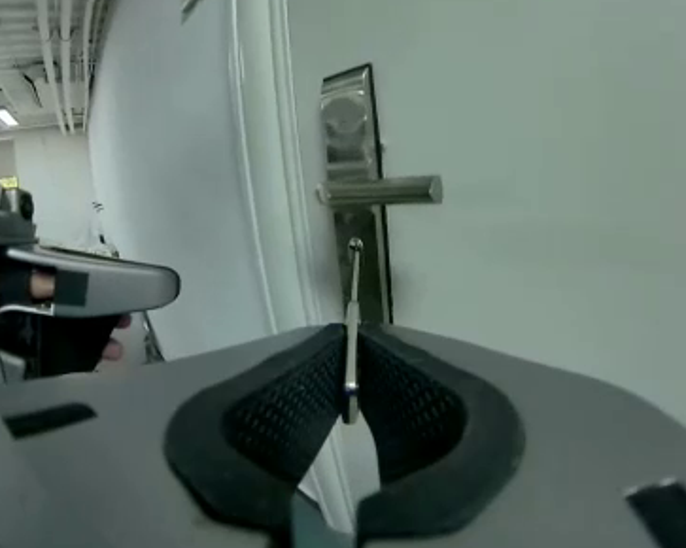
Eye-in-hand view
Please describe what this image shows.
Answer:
A gripper with dark textured fingers holds a thin metal key up to the lock below a lever handle on a pale door, while a hand holds another grey device at the left.
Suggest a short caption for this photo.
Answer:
Gripper holding a key at a door
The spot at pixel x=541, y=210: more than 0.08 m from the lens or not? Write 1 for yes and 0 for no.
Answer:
1
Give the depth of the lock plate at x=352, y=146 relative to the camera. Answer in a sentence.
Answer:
I'd say 0.277 m.
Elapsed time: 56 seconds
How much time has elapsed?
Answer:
56 seconds
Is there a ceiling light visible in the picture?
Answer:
Yes, at the upper left
